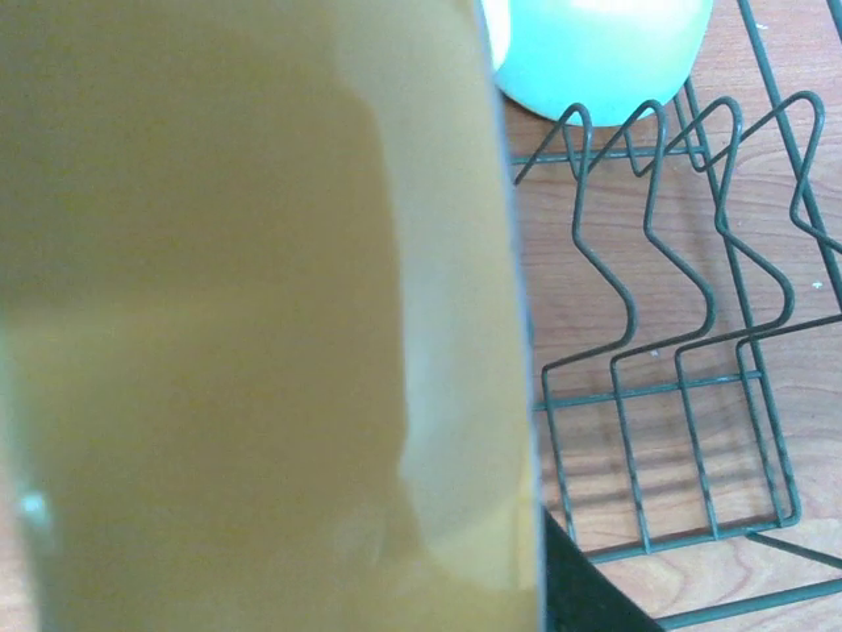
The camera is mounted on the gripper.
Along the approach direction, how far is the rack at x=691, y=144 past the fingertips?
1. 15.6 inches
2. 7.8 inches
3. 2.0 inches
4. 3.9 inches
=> 2
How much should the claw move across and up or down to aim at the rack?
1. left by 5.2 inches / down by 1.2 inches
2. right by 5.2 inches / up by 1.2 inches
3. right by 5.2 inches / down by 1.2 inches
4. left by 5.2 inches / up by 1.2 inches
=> 2
